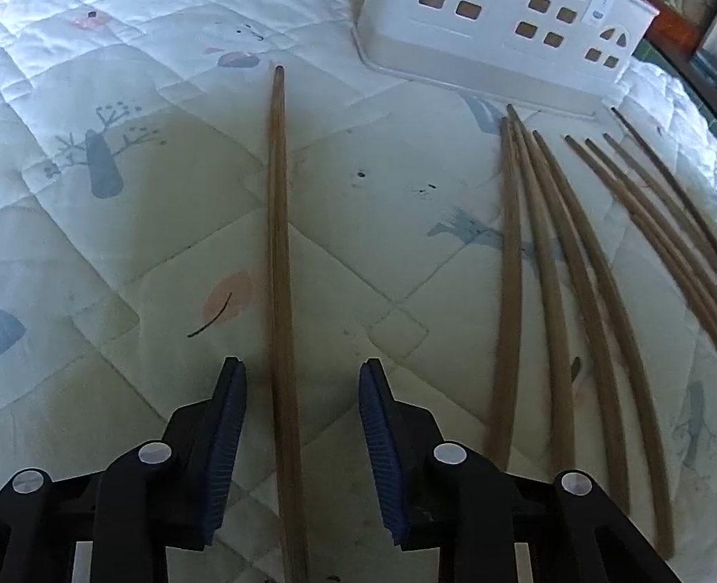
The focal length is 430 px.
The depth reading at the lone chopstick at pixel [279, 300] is 14.0 cm.
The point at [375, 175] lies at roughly 18.1 cm from the camera.
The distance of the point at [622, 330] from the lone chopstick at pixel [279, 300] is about 15.3 cm.
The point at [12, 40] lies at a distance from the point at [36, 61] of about 4.8 cm.
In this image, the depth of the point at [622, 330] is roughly 17.2 cm.
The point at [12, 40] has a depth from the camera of 17.3 cm.
